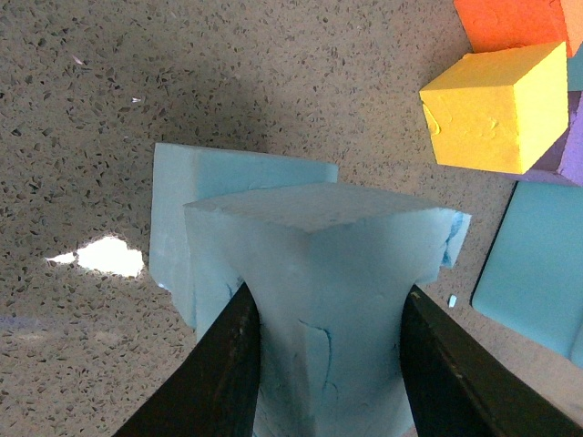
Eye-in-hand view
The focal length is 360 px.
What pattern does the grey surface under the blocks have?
Small dark and light speckles

Depth-wise, which is further back, pixel [268, 218] or pixel [190, 76]?
pixel [190, 76]

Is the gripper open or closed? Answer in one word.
Closed

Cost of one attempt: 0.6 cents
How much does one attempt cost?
0.6 cents

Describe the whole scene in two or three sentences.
Two dark gripper fingers at the bottom of the view are around a light blue block above a speckled grey surface. Other light blue pieces lie nearby, and yellow, orange and purple blocks sit towards the upper right. A bright patch of reflected light shows on the surface at the left.

